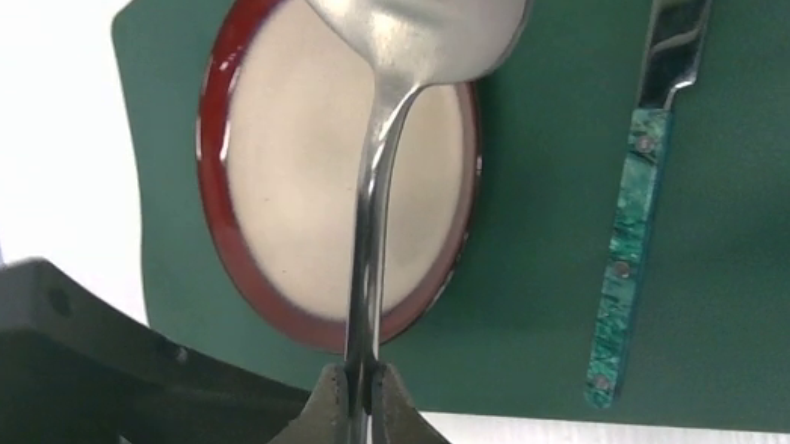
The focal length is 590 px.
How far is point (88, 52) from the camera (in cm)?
48.4
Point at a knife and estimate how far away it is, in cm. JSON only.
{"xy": [671, 5], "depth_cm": 19.9}
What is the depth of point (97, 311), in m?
0.146
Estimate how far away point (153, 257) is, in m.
0.461
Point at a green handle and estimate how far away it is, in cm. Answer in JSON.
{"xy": [650, 121], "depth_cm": 20.6}
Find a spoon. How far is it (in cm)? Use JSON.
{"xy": [432, 8], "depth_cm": 9.0}
